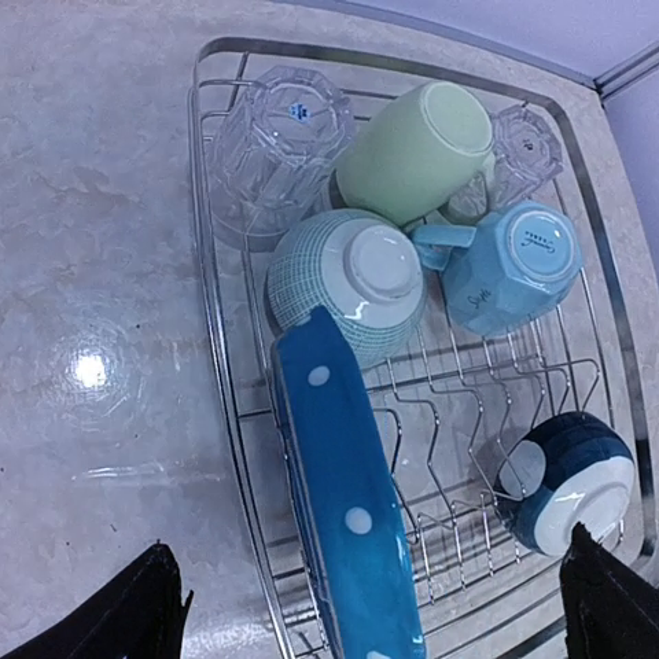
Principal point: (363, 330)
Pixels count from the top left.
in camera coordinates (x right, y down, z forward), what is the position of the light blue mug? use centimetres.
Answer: (8.7, -3.8, 27.8)
